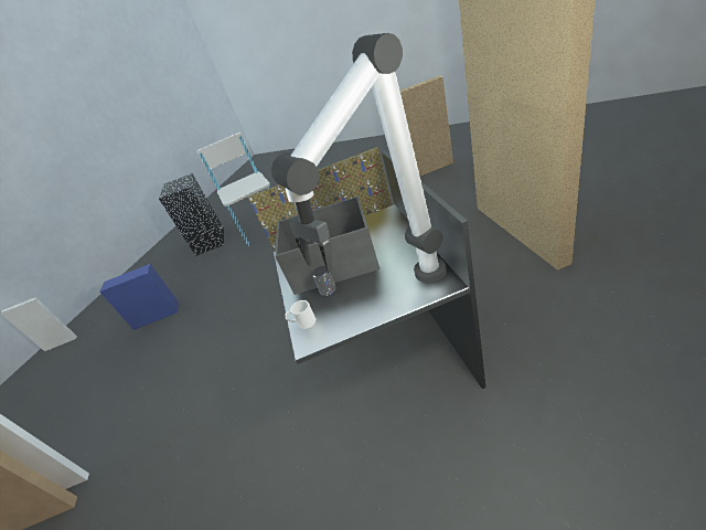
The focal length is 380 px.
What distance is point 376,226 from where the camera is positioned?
196.3 centimetres

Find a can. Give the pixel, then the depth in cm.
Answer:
(323, 281), 159.2 cm

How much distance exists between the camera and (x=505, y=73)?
2.04m

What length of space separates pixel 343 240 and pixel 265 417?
3.634 ft

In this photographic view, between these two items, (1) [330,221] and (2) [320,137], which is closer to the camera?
(2) [320,137]

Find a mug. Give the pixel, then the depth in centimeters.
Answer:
[301, 318], 148.7 centimeters

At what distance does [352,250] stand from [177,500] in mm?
1450

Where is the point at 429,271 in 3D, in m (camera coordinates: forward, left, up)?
(1.523, -0.304, -0.024)

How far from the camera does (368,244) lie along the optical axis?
160.5 centimetres

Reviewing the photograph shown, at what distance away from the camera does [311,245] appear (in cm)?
157.3

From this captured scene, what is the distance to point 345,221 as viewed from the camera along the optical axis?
1.86 meters

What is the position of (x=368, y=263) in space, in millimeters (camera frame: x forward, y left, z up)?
(1661, -69, 7)

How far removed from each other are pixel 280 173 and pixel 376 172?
45.15 inches

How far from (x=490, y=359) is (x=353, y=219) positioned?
38.87 inches

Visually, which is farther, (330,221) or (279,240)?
(330,221)

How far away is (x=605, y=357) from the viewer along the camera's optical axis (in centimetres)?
178.8

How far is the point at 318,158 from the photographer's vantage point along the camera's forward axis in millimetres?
1062

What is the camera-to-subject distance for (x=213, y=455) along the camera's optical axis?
1947 millimetres
